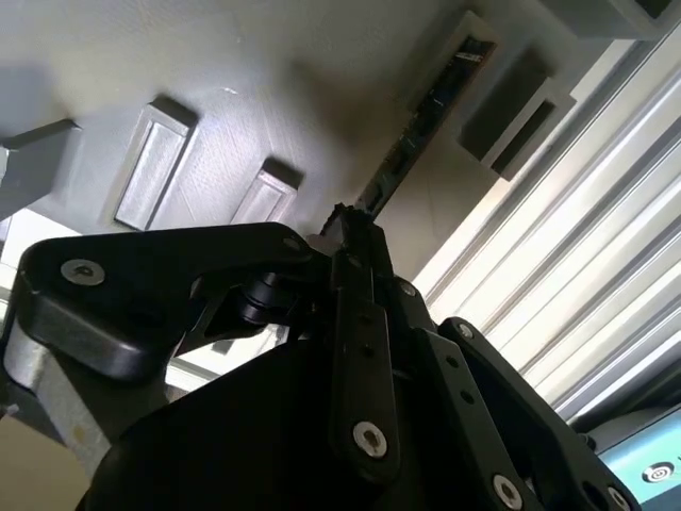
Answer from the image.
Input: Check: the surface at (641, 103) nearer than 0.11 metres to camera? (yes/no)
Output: No.
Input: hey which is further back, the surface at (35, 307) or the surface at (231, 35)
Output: The surface at (231, 35).
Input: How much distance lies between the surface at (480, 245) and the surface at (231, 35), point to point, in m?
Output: 0.142 metres.
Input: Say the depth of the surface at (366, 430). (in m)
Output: 0.064 metres.
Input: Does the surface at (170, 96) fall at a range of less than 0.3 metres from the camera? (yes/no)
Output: Yes.
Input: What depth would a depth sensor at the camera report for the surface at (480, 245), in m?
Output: 0.205 metres.
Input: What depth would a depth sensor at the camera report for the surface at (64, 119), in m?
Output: 0.162 metres.
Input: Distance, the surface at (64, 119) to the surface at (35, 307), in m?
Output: 0.130 metres.
